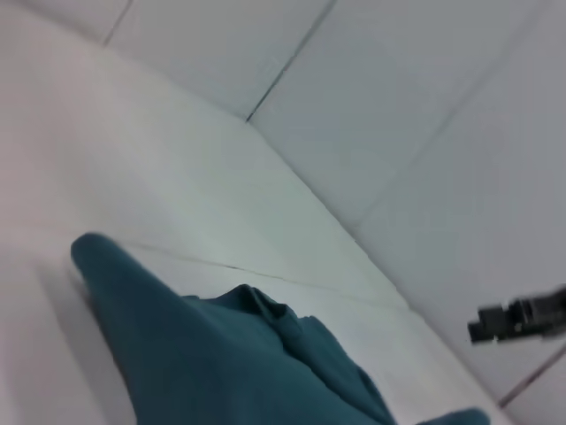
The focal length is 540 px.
distance from camera to the spot at pixel <515, 374>?
32.0 inches
I'm trying to figure out how much farther back the spot at pixel <165, 25> is than the spot at pixel <184, 241>. Any idea?
18.0 inches
Find the depth of the spot at pixel <104, 365>.
12.7 inches
Straight-line distance, the spot at pixel <390, 411> to the spot at pixel <184, 241>?
10.2 inches
I wonder if the spot at pixel <396, 353> is further away from the camera than the spot at pixel <474, 241>.
no
